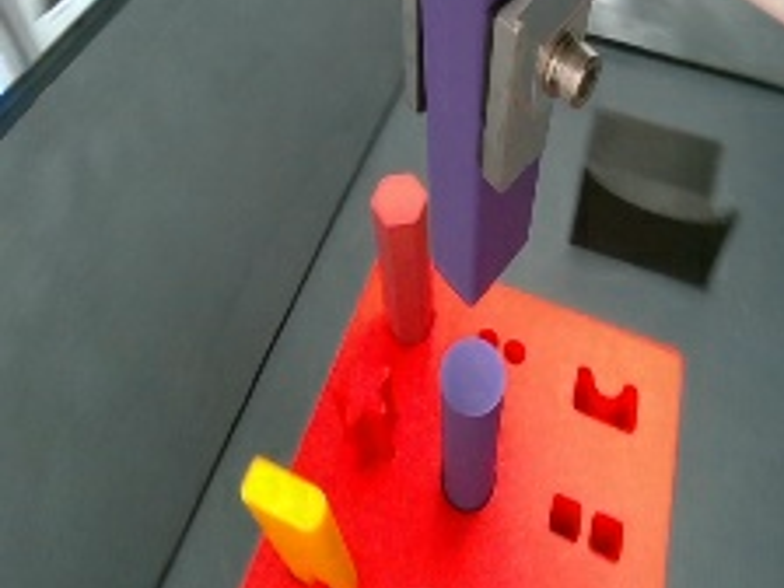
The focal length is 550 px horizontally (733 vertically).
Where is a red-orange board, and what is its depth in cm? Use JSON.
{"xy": [565, 568], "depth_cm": 31.8}
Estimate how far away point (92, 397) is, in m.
0.349
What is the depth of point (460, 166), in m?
0.155
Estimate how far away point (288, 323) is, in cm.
46.0
